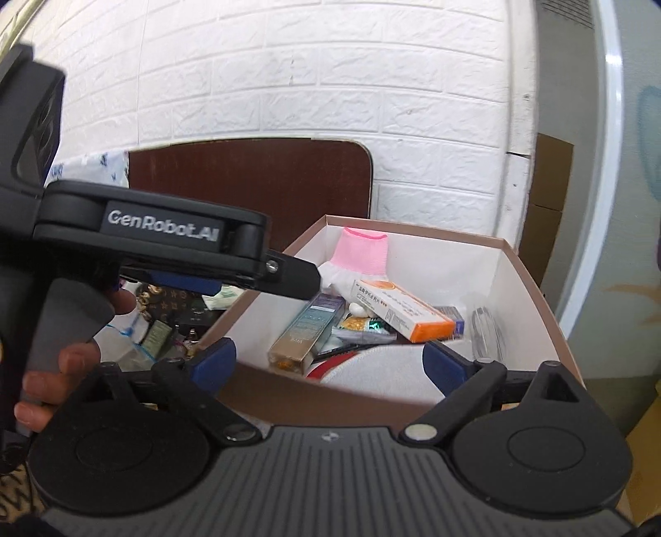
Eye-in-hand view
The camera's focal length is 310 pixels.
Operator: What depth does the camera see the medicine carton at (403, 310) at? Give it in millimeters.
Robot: 300 millimeters
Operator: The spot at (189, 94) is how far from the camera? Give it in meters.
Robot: 0.452 meters
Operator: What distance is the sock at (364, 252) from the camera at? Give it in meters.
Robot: 0.412 meters
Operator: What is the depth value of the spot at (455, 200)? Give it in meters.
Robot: 0.447 meters
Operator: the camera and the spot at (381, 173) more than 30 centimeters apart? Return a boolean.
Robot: true
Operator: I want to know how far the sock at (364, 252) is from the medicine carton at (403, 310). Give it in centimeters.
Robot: 13.2 centimeters
